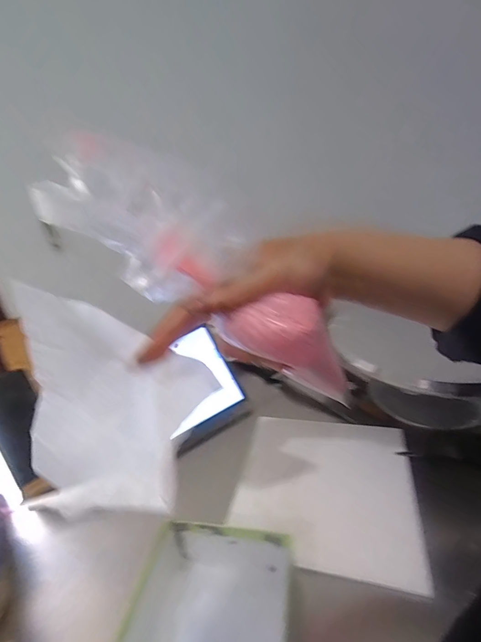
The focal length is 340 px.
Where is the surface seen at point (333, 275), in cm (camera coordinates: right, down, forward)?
(7.0, -3.4, 25.3)

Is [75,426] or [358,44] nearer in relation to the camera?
[358,44]

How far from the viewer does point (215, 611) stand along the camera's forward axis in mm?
323

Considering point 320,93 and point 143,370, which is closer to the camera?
point 143,370

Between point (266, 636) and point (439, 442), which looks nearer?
point (266, 636)

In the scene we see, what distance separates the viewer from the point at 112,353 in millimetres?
234

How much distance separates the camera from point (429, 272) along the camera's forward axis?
26.5 centimetres

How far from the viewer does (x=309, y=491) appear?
426mm

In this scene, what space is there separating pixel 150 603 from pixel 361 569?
8.54 inches

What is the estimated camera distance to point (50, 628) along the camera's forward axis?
379 mm

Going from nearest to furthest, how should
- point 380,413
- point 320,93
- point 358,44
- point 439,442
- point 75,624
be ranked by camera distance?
point 358,44
point 320,93
point 75,624
point 439,442
point 380,413

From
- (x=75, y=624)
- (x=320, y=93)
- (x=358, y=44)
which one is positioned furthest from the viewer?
(x=75, y=624)

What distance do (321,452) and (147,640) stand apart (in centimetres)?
27.9

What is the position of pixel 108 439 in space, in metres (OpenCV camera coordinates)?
(-0.102, 0.092, 0.260)

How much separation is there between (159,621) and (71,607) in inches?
5.68

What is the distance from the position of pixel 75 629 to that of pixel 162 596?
14.2cm

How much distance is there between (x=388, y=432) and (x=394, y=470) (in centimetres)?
6.4

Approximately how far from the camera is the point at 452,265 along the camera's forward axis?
26.3 centimetres

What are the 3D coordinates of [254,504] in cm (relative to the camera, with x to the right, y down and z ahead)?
(1.8, 22.6, 41.3)

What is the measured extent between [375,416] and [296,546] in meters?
0.237

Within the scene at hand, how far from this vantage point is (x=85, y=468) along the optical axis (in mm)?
279

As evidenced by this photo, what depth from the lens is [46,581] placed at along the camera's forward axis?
39.1 centimetres

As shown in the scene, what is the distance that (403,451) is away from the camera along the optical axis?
45.6 centimetres
